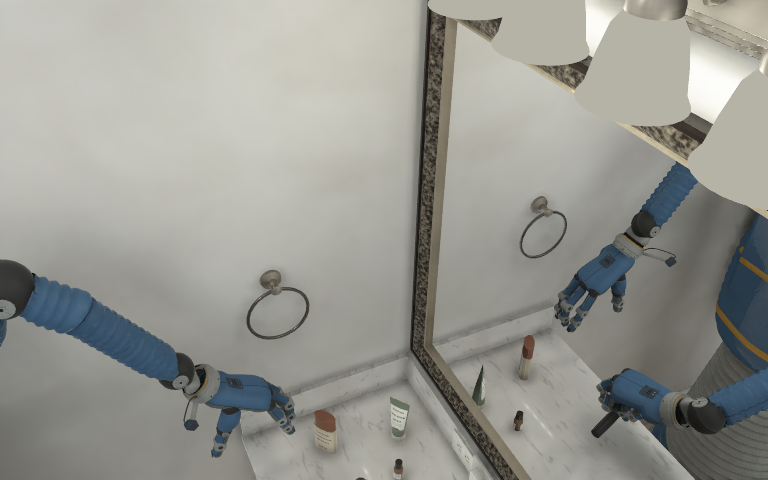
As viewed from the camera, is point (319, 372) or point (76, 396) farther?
point (319, 372)

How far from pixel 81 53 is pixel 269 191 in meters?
0.49

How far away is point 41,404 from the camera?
1.64 metres

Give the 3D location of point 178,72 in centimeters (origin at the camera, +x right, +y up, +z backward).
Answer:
(-39.5, 32.2, -134.4)

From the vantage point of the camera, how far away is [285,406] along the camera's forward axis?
174.2 cm

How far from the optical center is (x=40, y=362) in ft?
5.15

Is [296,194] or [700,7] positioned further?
[296,194]

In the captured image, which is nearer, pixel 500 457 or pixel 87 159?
pixel 87 159

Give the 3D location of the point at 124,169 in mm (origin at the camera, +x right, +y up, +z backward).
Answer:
(-521, 142, -1405)

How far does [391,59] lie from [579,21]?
0.67 metres

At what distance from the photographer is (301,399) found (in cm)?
200.1

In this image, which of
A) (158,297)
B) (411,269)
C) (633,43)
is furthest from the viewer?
(411,269)

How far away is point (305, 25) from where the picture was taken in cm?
140.3

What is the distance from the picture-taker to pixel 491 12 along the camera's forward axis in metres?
1.06

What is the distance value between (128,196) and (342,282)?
0.61 m

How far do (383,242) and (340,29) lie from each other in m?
0.59

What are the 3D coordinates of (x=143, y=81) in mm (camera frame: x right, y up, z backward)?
(-455, 300, -1324)

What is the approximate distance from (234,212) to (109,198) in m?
0.27

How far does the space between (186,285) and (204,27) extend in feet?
1.99

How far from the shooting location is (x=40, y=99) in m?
1.26

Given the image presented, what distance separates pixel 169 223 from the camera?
1.52m

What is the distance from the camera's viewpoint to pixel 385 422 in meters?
2.03

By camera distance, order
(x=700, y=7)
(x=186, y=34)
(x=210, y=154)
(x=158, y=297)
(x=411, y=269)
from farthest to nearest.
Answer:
(x=411, y=269) > (x=158, y=297) > (x=210, y=154) > (x=186, y=34) > (x=700, y=7)
